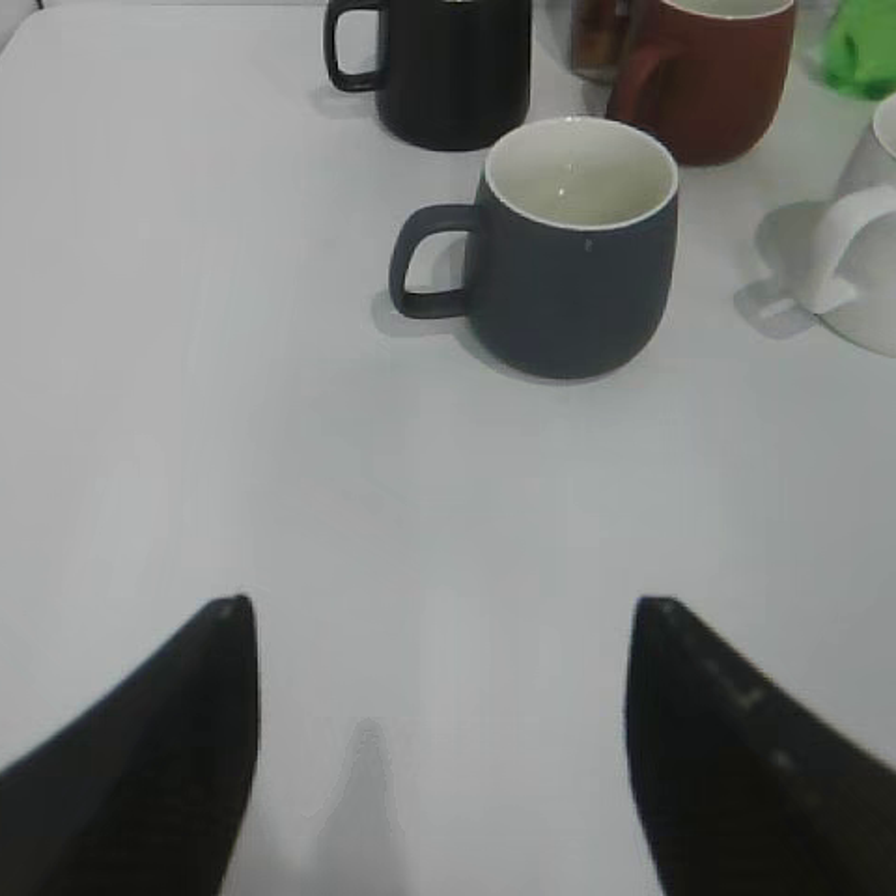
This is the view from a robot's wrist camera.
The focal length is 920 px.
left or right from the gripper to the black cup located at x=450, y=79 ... right
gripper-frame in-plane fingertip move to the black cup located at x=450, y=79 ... 0.011 meters right and 0.068 meters up
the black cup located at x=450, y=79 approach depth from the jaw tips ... 0.424 meters
